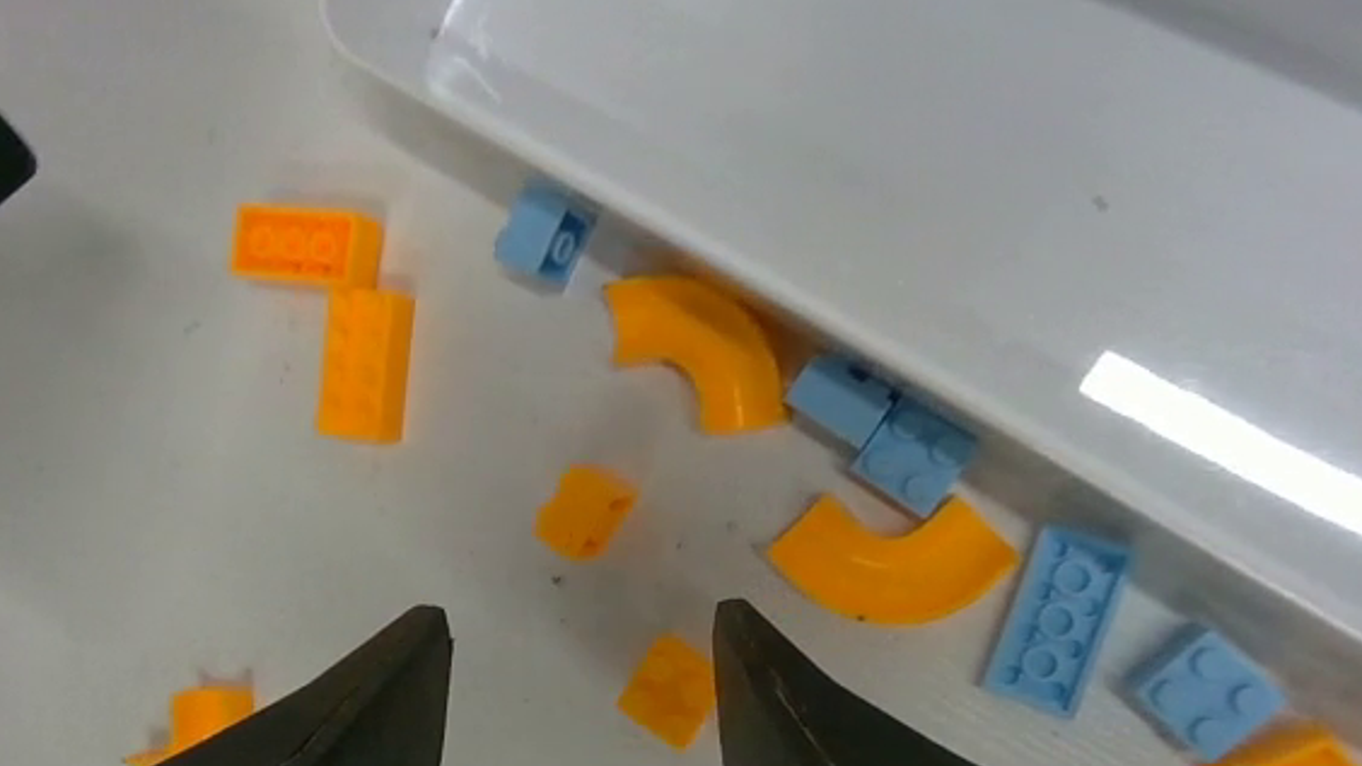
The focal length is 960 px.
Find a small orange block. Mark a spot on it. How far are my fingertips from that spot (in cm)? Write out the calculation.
Where the fingertips would meet: pixel (579, 623), depth ≈ 14.9 cm
Small orange block: pixel (670, 697), depth ≈ 18.3 cm
Ahead = object depth - fingertip depth = 18.3 - 14.9 = 3.4 cm
Right of the fingertips ≈ 1.6 cm
Down from the fingertips ≈ 1.9 cm
Distance = √(ahead² + right² + down²) = √(3.4² + 1.6² + 1.9²) = 4.2 cm
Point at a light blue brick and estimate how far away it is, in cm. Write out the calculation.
Location: (1068, 600)
Opposite edges: (1028, 702), (1091, 535)
Size in the image = √((1091 - 1028)² + (702 - 535)²) = 178 px
True size ≈ 3.1 cm
Distance = focal length · true size / size in the image = 960 · 3.1 / 178 = 16.7 cm
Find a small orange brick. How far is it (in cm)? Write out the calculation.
Location: (590, 506)
Opposite edges: (556, 552), (610, 471)
Size in the image = √((610 - 556)² + (552 - 471)²) = 97 px
True size ≈ 1.9 cm
Distance = focal length · true size / size in the image = 960 · 1.9 / 97 = 18.8 cm
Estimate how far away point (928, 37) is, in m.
0.17
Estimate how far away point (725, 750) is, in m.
0.13
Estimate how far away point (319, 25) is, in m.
0.21
